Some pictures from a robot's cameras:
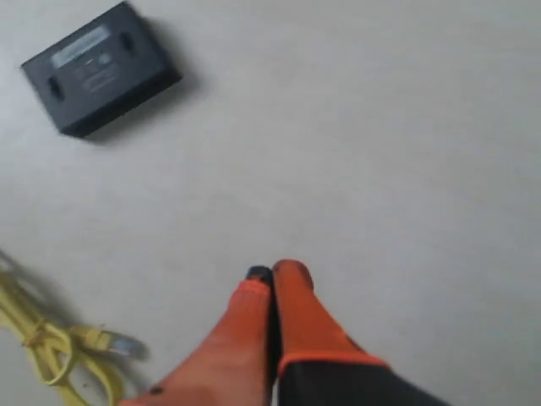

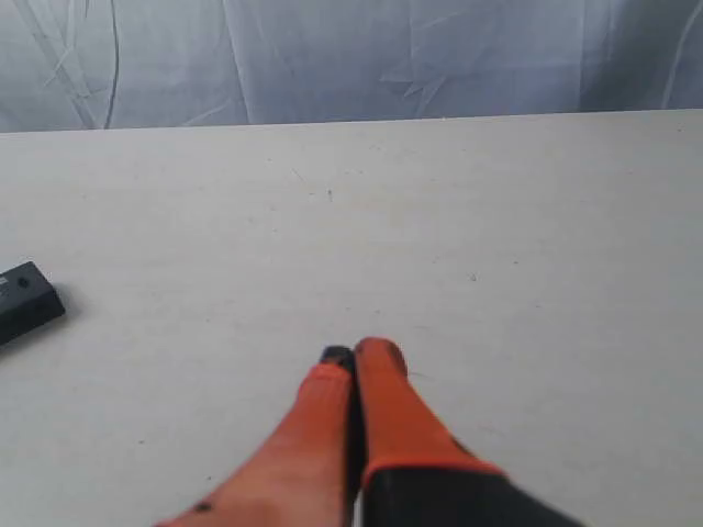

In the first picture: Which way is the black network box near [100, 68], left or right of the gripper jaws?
Left.
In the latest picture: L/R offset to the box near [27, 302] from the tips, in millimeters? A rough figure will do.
Left by 230 mm.
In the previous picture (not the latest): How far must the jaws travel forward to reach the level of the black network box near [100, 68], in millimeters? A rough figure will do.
About 166 mm.
